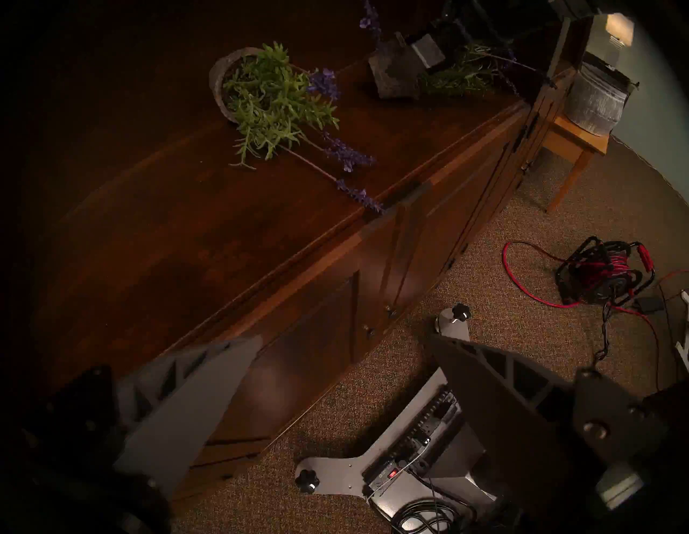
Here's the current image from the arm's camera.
Is the spot at (481, 241) less than 2.2 metres away from where the picture was taken?
[A] No [B] Yes
=> B
Is the spot at (484, 473) nearer the camera than the spot at (185, 197), or is it the reverse?
[A] the spot at (484, 473) [B] the spot at (185, 197)
=> B
Find out if the spot at (343, 361) is farther than 0.4 metres from the camera
[A] Yes [B] No
=> A
If I drew a straight line from the spot at (96, 203) to the spot at (533, 219), how long would it be?
[A] 1.628 metres [B] 2.871 metres
=> A
